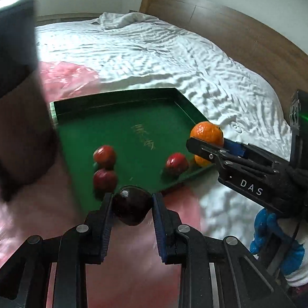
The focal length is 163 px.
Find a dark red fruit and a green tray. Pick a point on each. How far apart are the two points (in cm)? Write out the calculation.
Dark red fruit: at (130, 208), depth ≈ 10.3 cm
Green tray: at (157, 101), depth ≈ 38.0 cm
Gap across the image ≈ 17.9 cm
Depth gap = 38.0 − 10.3 = 27.7 cm
Distance = √(gap across the image² + depth gap²) = √(17.9² + 27.7²) = 33.0 cm
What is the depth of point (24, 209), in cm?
17.3
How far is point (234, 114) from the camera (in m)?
0.419
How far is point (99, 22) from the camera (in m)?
0.935
